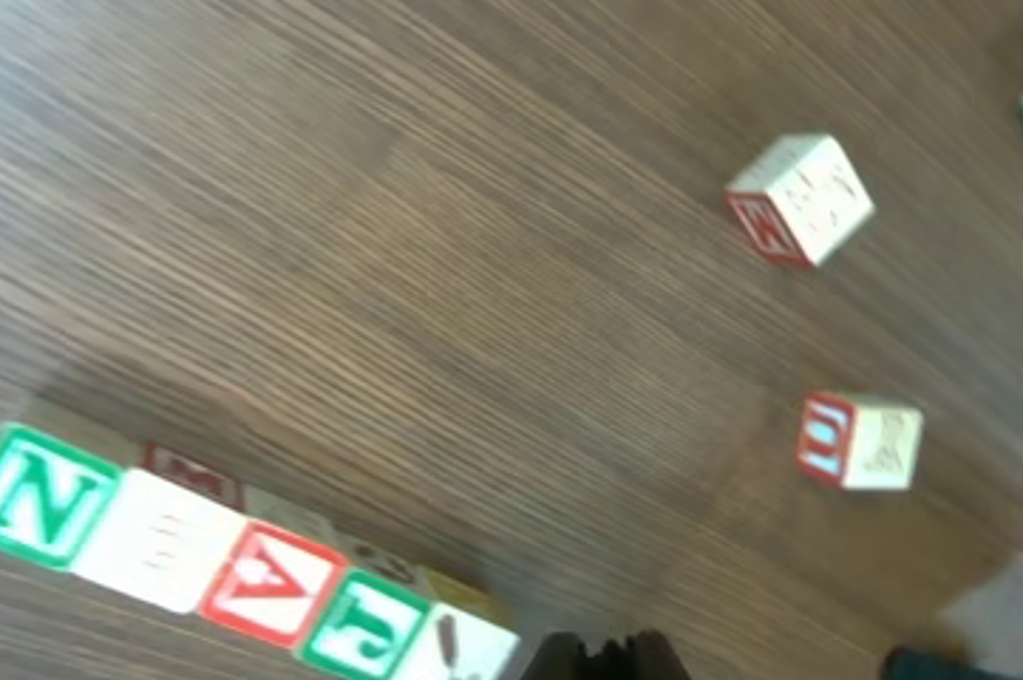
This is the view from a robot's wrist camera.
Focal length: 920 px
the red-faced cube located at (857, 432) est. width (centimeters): 4.2
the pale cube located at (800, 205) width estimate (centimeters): 4.2
